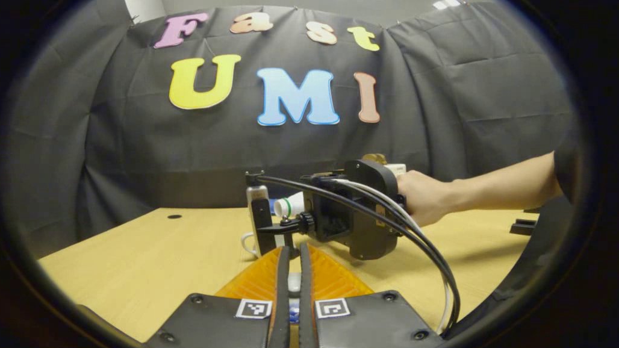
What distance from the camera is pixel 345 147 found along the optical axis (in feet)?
2.963

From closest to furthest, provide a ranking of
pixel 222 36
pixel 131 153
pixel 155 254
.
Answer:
1. pixel 155 254
2. pixel 131 153
3. pixel 222 36

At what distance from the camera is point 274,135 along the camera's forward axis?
31.69 inches

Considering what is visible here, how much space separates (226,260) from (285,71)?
90.8 cm

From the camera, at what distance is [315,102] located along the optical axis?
0.853 metres

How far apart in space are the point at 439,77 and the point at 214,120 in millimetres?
1226

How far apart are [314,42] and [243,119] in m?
0.670

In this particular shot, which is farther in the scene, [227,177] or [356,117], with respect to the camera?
[356,117]

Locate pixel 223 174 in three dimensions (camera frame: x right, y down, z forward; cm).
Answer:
(-36.0, 0.7, 74.8)

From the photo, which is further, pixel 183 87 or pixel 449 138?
pixel 449 138

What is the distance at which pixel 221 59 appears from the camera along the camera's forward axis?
0.713m

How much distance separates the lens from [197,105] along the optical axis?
2.274ft

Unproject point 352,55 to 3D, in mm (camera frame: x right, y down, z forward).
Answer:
(279, -788, 923)

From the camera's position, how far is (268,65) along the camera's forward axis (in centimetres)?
78.5

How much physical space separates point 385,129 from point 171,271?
110.4cm

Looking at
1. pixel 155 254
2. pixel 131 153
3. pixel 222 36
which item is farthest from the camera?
pixel 222 36

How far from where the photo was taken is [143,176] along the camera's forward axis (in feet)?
2.069

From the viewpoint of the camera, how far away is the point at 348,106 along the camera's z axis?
90.7 cm

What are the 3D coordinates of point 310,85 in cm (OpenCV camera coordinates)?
(1.3, -48.5, 84.6)

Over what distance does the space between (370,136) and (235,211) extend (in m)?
0.761

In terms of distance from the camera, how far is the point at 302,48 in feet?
2.734

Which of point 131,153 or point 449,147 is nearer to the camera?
point 131,153

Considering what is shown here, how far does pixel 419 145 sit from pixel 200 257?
1.176 m
